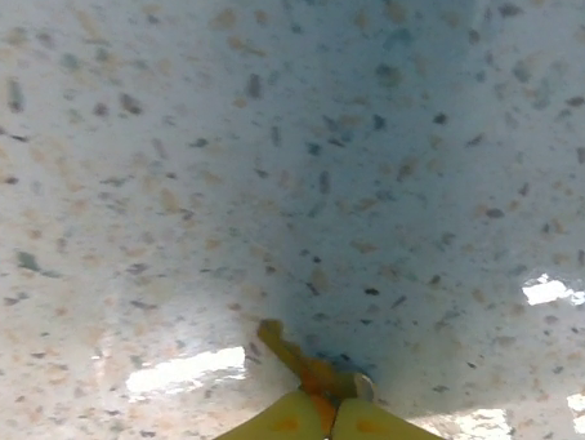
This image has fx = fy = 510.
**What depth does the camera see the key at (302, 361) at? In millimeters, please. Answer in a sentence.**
The z-distance from the camera to the key at (302, 361) is 92 mm.

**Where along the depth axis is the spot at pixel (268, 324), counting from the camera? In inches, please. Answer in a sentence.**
The range from the camera to the spot at pixel (268, 324) is 3.5 in.

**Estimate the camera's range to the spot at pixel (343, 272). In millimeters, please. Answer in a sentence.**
Along the camera's viewing axis, the spot at pixel (343, 272) is 84 mm out.

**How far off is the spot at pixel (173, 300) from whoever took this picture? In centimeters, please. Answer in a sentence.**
From where the picture was taken, the spot at pixel (173, 300) is about 9.0 cm away.

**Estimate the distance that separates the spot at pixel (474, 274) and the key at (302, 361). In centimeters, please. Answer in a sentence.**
Measured in 3D, the distance from the spot at pixel (474, 274) to the key at (302, 361) is 3.5 cm.

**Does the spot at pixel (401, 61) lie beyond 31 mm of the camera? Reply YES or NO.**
YES

